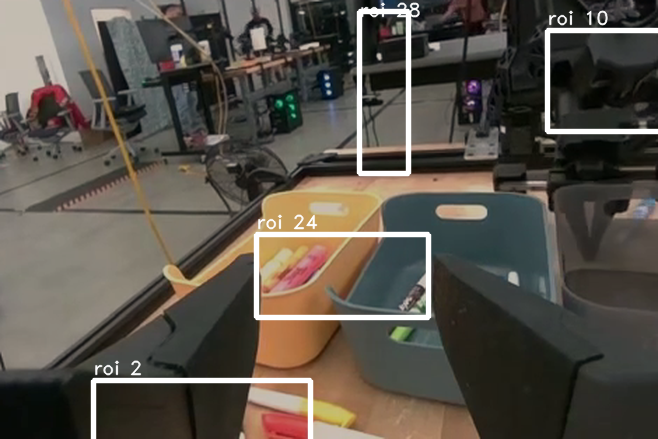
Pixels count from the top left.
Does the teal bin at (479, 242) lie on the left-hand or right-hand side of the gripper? Right
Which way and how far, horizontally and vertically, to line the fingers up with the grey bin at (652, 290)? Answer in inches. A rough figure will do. Right by 11 inches, down by 6 inches
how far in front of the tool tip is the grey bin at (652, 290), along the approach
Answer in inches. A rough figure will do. 9 inches
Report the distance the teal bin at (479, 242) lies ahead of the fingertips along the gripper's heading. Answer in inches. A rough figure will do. 12 inches
